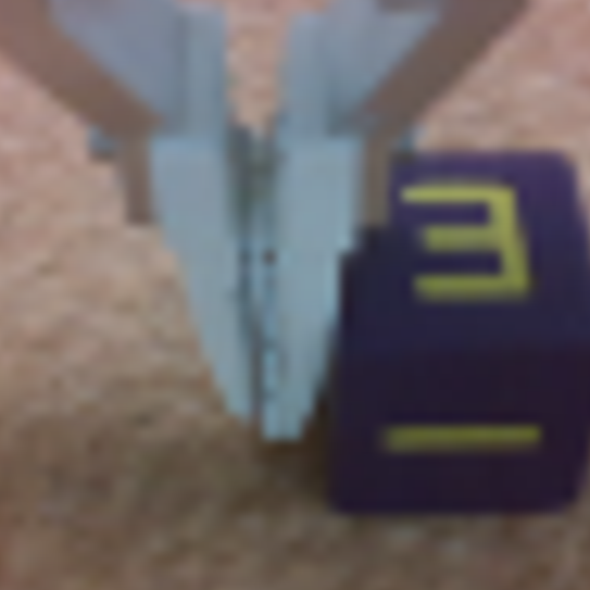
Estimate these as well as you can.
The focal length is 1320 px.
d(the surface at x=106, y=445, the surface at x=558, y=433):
7 cm
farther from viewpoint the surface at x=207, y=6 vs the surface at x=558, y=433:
The surface at x=207, y=6
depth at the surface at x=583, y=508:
18 cm
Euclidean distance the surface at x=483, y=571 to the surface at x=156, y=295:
7 cm
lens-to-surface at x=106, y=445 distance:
19 cm
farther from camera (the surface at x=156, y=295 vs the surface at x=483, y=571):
The surface at x=156, y=295
